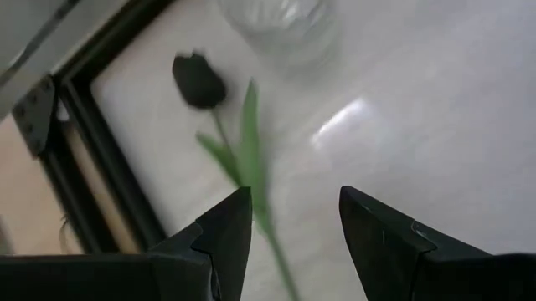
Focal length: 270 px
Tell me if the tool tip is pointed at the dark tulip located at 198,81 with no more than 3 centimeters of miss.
no
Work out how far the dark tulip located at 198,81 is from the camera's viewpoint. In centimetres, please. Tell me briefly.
19.9 centimeters, roughly.
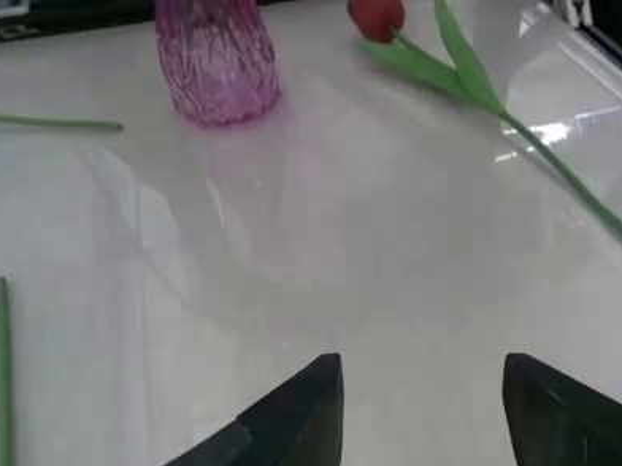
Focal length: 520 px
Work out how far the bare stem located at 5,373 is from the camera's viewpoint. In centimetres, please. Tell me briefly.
20.9 centimeters, roughly.
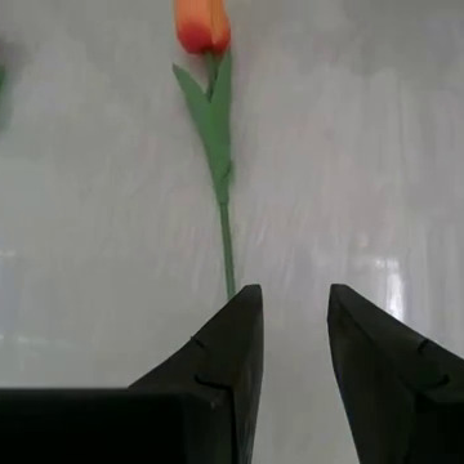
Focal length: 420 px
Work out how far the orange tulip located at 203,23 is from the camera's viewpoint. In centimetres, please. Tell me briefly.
26.6 centimeters, roughly.
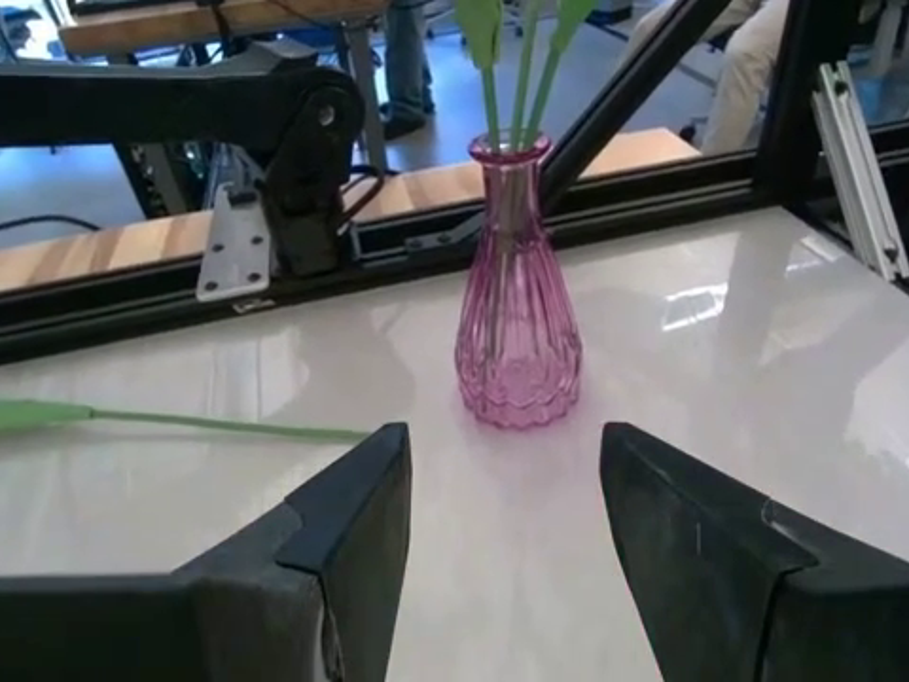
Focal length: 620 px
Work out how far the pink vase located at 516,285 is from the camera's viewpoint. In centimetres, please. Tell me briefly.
28.1 centimeters, roughly.
